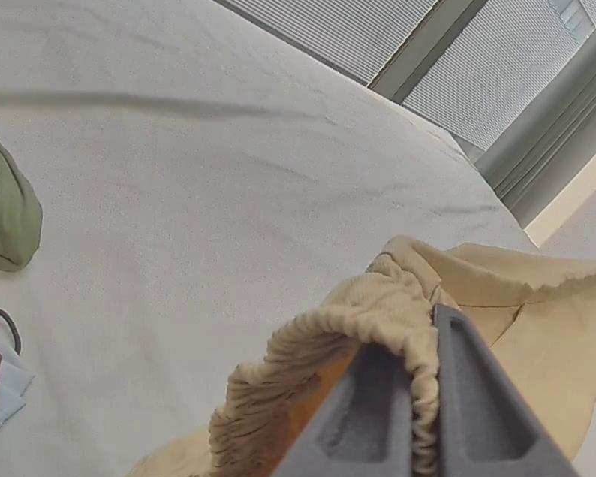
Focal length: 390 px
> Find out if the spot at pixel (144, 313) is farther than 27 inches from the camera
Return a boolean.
false
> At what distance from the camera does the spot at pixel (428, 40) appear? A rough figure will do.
130 centimetres
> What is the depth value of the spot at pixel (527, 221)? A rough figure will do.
201 centimetres
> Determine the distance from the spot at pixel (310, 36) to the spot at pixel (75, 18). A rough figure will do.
94 centimetres
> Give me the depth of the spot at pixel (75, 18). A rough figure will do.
55 centimetres
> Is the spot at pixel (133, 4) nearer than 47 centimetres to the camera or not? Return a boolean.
false
